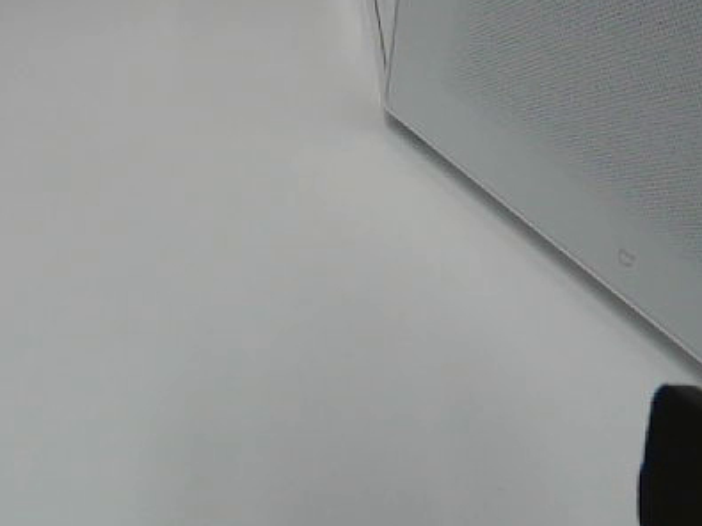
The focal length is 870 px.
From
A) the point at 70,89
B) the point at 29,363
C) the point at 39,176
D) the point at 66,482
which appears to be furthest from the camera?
the point at 70,89

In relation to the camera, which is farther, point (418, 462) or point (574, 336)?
point (574, 336)

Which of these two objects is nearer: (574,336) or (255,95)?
(574,336)

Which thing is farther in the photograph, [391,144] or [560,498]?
[391,144]

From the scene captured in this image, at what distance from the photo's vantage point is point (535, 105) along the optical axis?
0.42m

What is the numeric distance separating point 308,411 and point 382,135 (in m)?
0.19

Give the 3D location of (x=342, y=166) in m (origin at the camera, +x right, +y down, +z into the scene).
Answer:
(-0.005, -0.056, 0.504)

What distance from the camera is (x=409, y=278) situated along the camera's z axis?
0.45m

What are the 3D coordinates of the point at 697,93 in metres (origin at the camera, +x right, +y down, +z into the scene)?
(0.133, -0.066, 0.347)

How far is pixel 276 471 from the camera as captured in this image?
0.38 m

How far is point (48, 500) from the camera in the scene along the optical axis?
0.37 m

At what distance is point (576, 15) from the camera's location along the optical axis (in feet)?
1.24

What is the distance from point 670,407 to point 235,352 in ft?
1.04

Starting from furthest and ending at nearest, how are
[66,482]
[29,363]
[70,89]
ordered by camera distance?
[70,89], [29,363], [66,482]

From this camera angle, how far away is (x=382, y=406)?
0.41 m

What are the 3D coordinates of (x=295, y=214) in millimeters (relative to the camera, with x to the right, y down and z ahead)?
(-30, -27, 479)

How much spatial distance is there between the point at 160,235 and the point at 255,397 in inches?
4.46

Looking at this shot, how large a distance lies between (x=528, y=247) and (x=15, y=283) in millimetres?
267

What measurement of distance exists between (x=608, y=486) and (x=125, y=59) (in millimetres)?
383

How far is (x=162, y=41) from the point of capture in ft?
1.88

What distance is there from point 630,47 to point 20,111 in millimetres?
354

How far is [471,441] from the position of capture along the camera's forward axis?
1.299ft

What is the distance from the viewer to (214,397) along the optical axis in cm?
40.4
